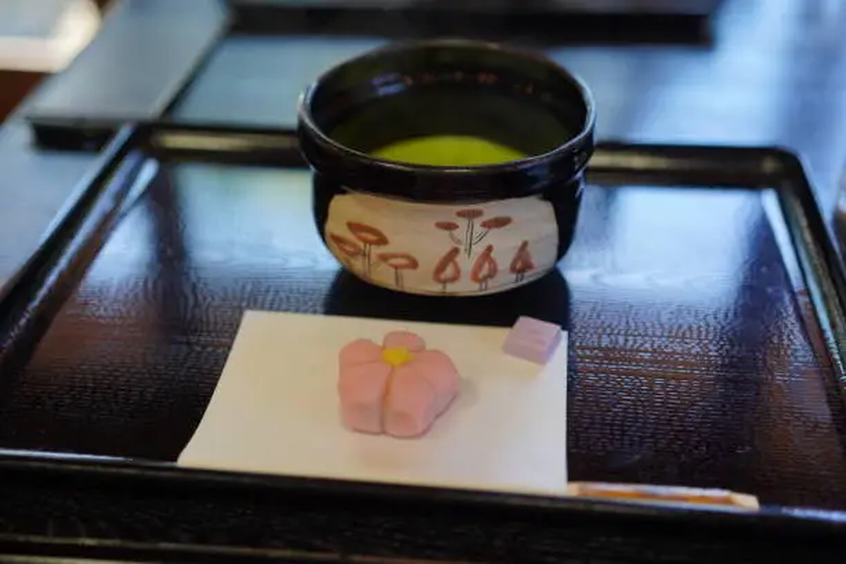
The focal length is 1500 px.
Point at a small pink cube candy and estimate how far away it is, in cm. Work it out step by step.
Pixel: (532, 340)
Edges: (502, 346), (560, 337)
Apparent size = √((560 - 502)² + (346 - 337)²) = 59 px
Physical size ≈ 2.5 cm
Depth = focal length · physical size / apparent size = 1500 · 2.5 / 59 = 63.6 cm
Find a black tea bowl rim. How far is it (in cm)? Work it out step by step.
Pixel: (447, 177)
Edges: (300, 141), (593, 144)
Apparent size = √((593 - 300)² + (144 - 141)²) = 293 px
Physical size ≈ 12.1 cm
Depth = focal length · physical size / apparent size = 1500 · 12.1 / 293 = 61.9 cm
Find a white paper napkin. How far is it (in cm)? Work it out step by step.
Pixel: (317, 444)
Edges: (212, 400), (566, 425)
Apparent size = √((566 - 212)² + (425 - 400)²) = 355 px
Physical size ≈ 14.1 cm
Depth = focal length · physical size / apparent size = 1500 · 14.1 / 355 = 59.6 cm
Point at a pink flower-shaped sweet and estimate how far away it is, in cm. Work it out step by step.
Pixel: (394, 384)
Edges: (337, 387), (459, 382)
Apparent size = √((459 - 337)² + (387 - 382)²) = 122 px
Physical size ≈ 4.8 cm
Depth = focal length · physical size / apparent size = 1500 · 4.8 / 122 = 59.0 cm
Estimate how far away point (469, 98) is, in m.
0.720
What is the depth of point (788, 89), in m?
0.898
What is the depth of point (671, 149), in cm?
76.7
